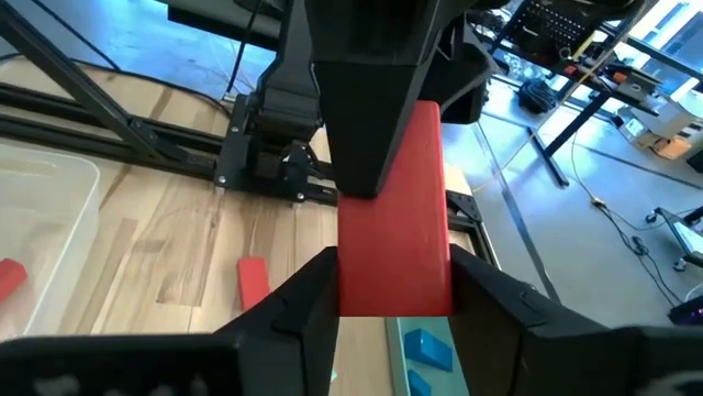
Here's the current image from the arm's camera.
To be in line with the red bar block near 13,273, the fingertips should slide 12.4 in to the left.
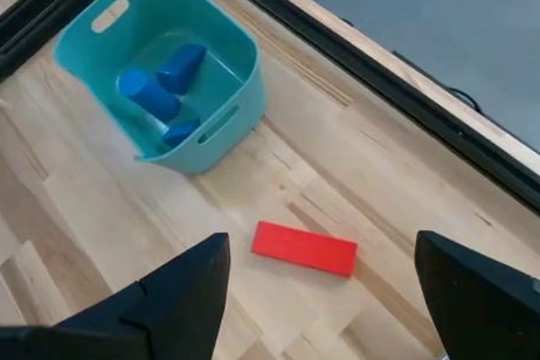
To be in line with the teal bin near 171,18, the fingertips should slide 5.9 in to the left.
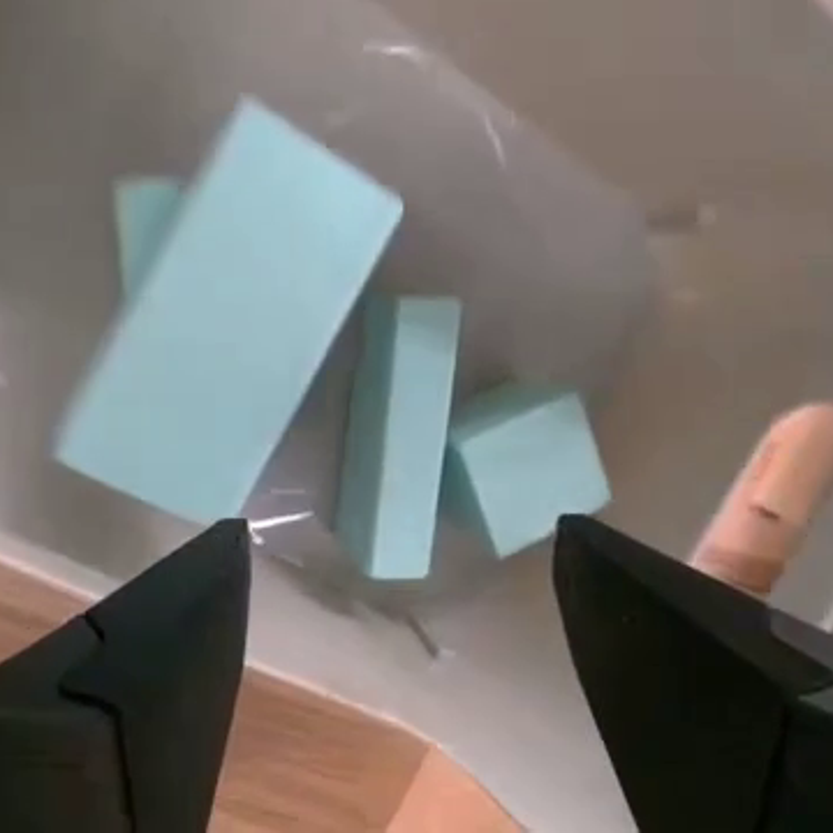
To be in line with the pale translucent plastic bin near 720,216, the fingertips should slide 3.3 in to the right.
